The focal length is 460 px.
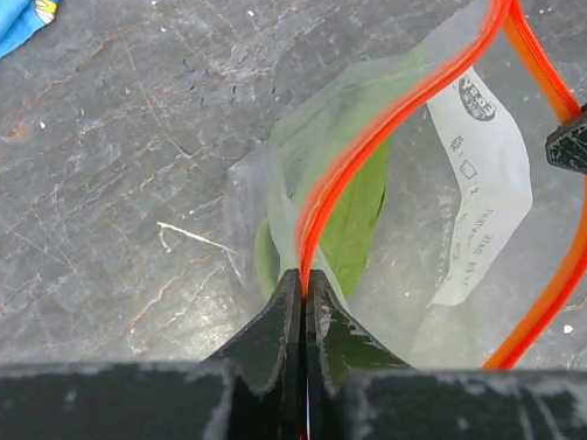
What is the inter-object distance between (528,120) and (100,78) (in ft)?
1.15

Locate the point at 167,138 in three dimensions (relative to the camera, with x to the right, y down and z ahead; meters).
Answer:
(-0.101, -0.065, 0.368)

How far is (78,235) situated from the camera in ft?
1.20

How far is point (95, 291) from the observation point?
0.36 m

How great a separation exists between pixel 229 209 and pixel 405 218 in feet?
0.46

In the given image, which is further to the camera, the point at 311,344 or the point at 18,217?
the point at 18,217

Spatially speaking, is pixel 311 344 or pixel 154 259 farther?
pixel 154 259

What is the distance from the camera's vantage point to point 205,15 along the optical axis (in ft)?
1.23

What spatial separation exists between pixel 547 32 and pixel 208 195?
0.32 meters

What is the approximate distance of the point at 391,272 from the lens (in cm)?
36.3

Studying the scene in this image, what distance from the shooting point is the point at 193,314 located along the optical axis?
0.36 metres

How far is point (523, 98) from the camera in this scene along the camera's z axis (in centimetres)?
36.8

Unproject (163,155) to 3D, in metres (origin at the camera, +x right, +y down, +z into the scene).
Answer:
(-0.103, -0.051, 0.368)

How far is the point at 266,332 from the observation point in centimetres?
9.4

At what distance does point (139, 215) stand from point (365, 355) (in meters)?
0.32

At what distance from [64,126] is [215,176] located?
127mm

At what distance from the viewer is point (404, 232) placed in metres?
0.36

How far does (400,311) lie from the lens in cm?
36.1

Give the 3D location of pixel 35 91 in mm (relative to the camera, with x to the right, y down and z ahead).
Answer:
(-207, -103, 370)

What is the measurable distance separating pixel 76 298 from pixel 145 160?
121 mm

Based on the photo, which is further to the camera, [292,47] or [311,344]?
[292,47]
